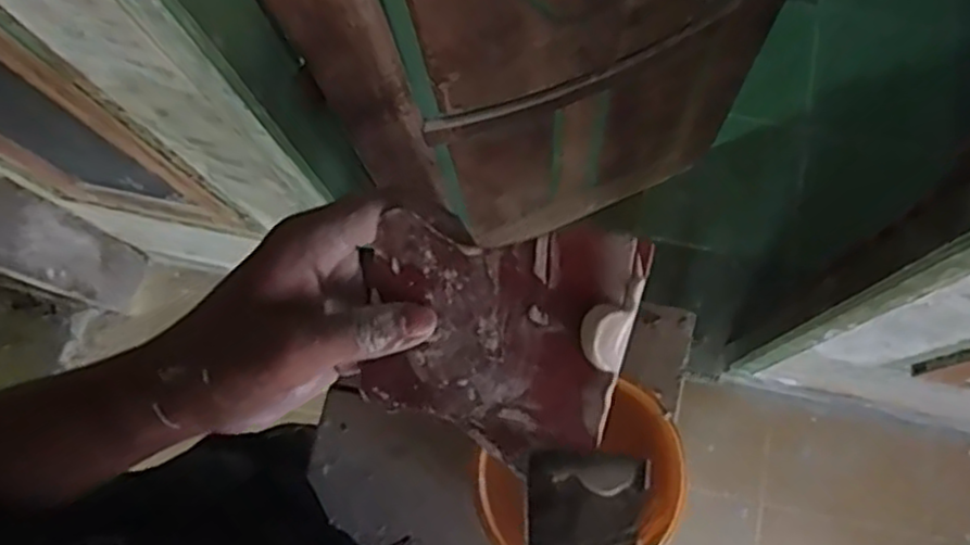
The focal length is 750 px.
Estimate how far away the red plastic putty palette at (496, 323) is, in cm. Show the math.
Edges: (362, 262), (652, 262)
Physical size ≈ 11.7 cm
Size in the image = 652 - 362 = 290 px
Depth = focal length × physical size / size in the image = 750 × 11.7 / 290 = 30.3 cm
